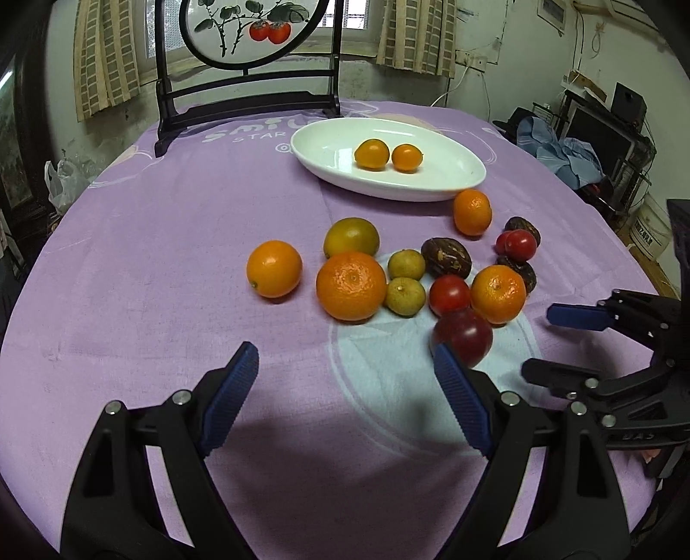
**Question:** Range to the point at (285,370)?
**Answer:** 5.7 in.

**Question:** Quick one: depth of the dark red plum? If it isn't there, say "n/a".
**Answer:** 5.2 in.

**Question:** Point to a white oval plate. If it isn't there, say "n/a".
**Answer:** (453,172)

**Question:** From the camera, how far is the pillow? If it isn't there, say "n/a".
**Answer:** n/a

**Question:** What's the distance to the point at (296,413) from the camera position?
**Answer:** 5.0 in.

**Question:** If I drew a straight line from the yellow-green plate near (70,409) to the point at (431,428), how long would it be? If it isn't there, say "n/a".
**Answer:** n/a

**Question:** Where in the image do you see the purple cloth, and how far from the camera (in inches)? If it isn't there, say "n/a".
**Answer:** (173,215), 9.1 in

